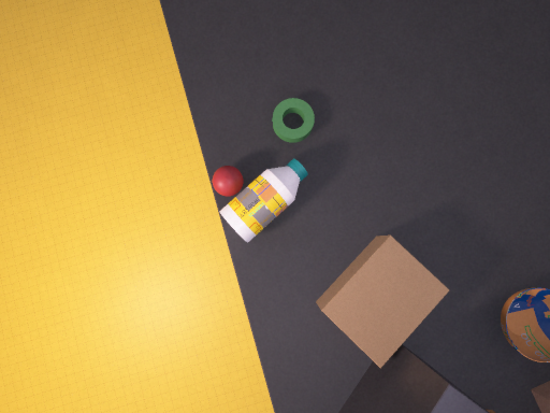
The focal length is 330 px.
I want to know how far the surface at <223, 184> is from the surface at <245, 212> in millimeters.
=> 52
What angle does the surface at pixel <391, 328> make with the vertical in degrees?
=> 90
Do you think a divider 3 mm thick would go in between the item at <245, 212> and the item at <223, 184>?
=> Yes.
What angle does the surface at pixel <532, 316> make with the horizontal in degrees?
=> 1
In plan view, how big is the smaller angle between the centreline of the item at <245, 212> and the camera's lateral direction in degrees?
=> 42
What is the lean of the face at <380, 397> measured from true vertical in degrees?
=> 0
